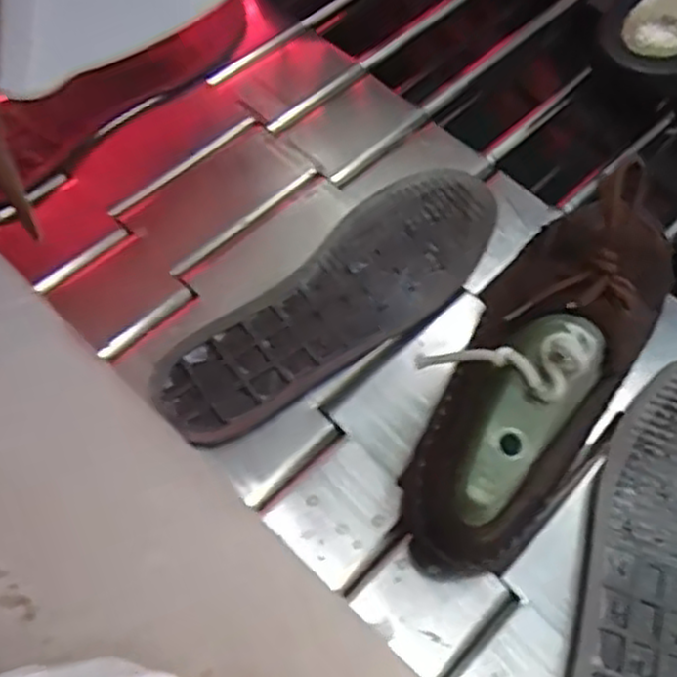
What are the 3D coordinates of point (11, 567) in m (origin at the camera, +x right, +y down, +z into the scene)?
(-0.147, 0.103, 0.330)

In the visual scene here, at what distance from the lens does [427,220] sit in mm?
485

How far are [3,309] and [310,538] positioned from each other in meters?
0.206

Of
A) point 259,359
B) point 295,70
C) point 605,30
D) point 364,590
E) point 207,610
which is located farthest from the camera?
point 295,70

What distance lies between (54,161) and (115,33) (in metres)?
0.119

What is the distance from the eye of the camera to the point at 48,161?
1.625 feet

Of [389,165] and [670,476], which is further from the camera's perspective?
[389,165]

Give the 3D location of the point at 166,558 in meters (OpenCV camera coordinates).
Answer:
(-0.078, 0.100, 0.333)

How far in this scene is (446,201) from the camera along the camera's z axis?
494 mm

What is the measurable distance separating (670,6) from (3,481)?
1.704 feet

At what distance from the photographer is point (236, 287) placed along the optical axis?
45.8 cm

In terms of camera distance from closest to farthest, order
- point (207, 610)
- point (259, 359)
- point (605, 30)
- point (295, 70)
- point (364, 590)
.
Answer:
1. point (207, 610)
2. point (364, 590)
3. point (259, 359)
4. point (605, 30)
5. point (295, 70)

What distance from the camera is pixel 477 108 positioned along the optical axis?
2.739ft

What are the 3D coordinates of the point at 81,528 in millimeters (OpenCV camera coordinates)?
(-119, 88, 339)

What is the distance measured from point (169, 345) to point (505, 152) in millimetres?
281

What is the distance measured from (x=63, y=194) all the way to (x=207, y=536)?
27.3 centimetres

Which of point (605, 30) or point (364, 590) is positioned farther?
point (605, 30)

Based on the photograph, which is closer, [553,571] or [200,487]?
[200,487]

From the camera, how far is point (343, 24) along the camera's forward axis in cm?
77.3

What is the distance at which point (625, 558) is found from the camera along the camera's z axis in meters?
0.392

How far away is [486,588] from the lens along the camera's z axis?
0.389 m

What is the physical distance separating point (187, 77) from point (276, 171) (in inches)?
3.71

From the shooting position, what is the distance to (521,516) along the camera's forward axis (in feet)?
1.159
